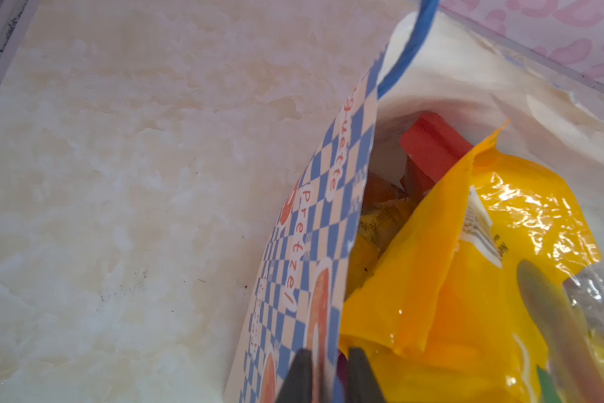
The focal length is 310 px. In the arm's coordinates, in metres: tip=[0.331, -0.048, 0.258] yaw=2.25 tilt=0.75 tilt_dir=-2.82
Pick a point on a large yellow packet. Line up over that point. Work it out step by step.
Large yellow packet: pixel (485, 316)
Spot straight below the gripper: (325, 368)
Gap right in the image ≈ 0.065 m
Gap up in the image ≈ 0.009 m
Image right, in the arm's axes = (cos(yaw), sin(yaw)) = (cos(2.25), sin(2.25)) = (-0.628, 0.778)
Image up, in the arm's axes = (-sin(yaw), cos(yaw)) = (-0.778, -0.628)
Move = gap right × image right + gap up × image up = 0.065 × (-0.628, 0.778) + 0.009 × (-0.778, -0.628) = (-0.048, 0.045) m
Goal = tip + move = (0.331, -0.048) + (-0.048, 0.045) = (0.283, -0.003) m
Length of the move = √((-0.048)² + 0.045²) = 0.066 m
Lined up before moving (within 0.02 m)? 0.066 ≥ 0.02, so no
